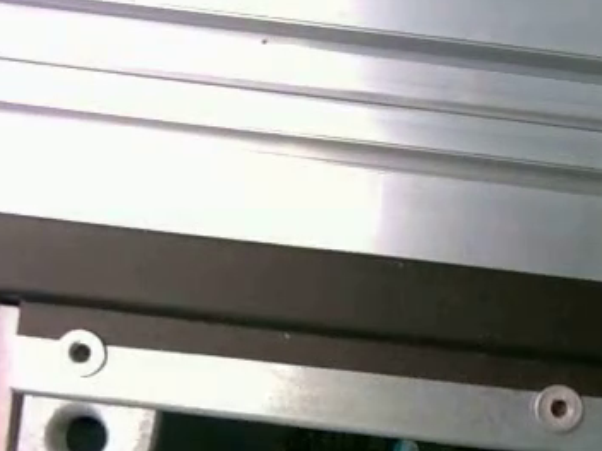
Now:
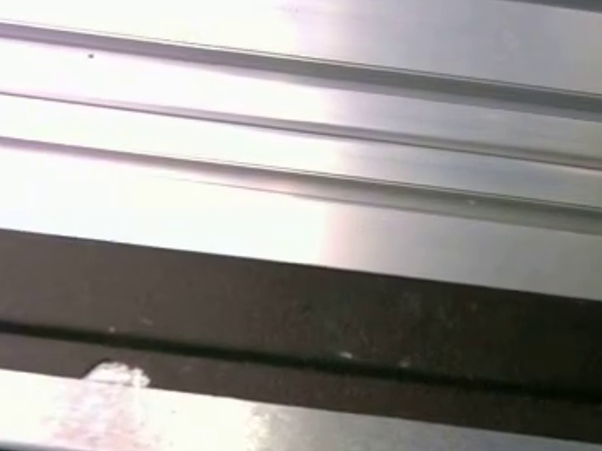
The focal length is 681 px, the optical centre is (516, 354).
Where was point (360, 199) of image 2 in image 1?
[541, 183]
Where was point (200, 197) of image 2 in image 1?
[389, 182]
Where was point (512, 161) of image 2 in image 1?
out of view
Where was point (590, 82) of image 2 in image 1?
out of view
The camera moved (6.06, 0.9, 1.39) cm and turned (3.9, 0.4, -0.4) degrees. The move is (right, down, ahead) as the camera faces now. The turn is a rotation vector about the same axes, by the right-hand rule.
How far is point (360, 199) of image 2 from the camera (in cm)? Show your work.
Same point in image 1: (541, 183)
Lens distortion: small
Corrected for the turn = (541, 183) rotated by (-3.9, -0.4, 0.4) degrees = (537, 232)
Shift in x = 537 − 360 = 177 px
Pixels from centre = 537 − 516 = 21 px
Depth = (focal length × move right − pixels from centre × move ahead) ÷ shift = (681 × 6.06 − 21 × 1.39) ÷ 177 = (4126.86 − 29.19) ÷ 177 = 4097.67 ÷ 177 = 23.2 cm
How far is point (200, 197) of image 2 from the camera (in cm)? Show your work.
Same point in image 1: (389, 182)
Lens distortion: small
Corrected for the turn = (389, 182) rotated by (-3.9, -0.4, 0.4) degrees = (387, 229)
Shift in x = 387 − 200 = 187 px
Pixels from centre = 387 − 516 = -129 px
Depth = (focal length × move right − pixels from centre × move ahead) ÷ shift = (681 × 6.06 − (-129) × 1.39) ÷ 187 = (4126.86 − (-179.31)) ÷ 187 = 4306.17 ÷ 187 = 23.0 cm
